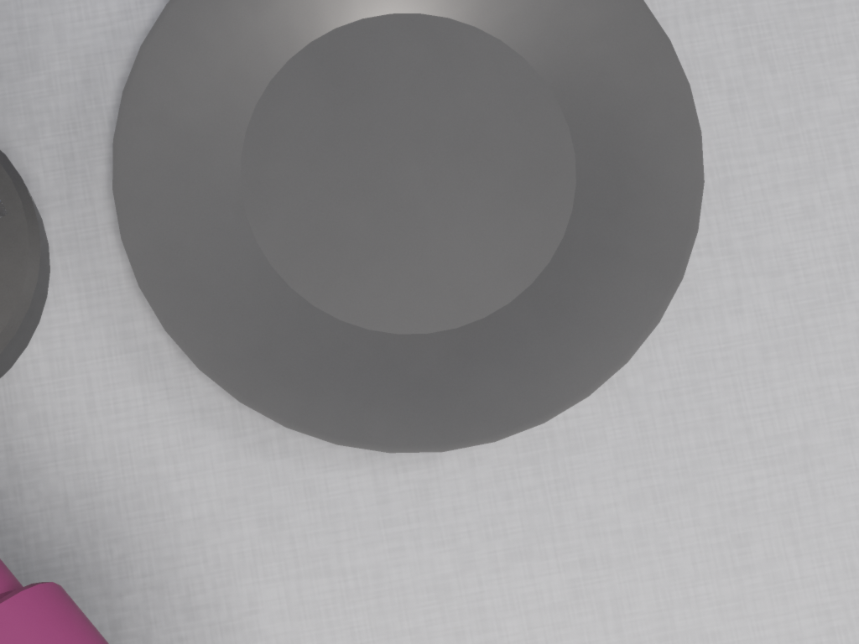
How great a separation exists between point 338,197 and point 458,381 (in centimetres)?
9.5

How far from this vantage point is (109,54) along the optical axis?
34.91 inches

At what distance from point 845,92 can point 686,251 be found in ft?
0.353

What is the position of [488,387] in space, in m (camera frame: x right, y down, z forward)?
(0.024, 0.027, 0.846)

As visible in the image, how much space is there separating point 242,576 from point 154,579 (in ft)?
0.116

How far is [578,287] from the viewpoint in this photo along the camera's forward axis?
2.823 ft

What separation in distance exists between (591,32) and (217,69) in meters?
0.160

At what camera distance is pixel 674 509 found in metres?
0.850

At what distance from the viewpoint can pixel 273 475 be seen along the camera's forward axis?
2.781ft

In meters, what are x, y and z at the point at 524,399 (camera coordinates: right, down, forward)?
(0.039, 0.032, 0.843)

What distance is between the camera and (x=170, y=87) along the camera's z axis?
0.869 meters

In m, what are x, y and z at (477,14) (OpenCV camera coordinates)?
(0.021, -0.132, 0.890)

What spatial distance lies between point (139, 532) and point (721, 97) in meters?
0.308

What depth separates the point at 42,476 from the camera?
33.24 inches

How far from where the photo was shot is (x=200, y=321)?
0.846 metres

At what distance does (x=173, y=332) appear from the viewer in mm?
842

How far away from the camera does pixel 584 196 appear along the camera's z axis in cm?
87.4

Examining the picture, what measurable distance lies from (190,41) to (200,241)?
0.087 meters
